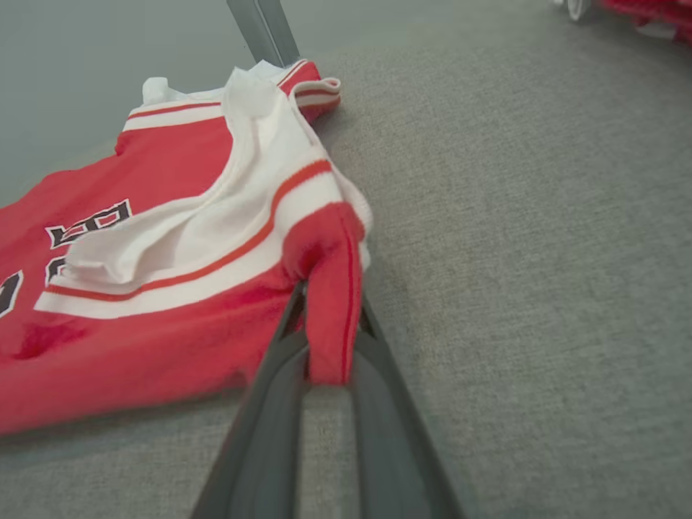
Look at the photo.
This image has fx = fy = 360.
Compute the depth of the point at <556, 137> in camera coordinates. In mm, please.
156
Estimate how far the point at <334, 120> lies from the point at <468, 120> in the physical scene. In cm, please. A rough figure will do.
7
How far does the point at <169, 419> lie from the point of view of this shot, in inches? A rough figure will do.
5
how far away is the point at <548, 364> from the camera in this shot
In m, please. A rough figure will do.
0.11
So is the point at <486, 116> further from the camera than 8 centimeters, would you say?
Yes.
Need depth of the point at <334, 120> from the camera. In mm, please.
205
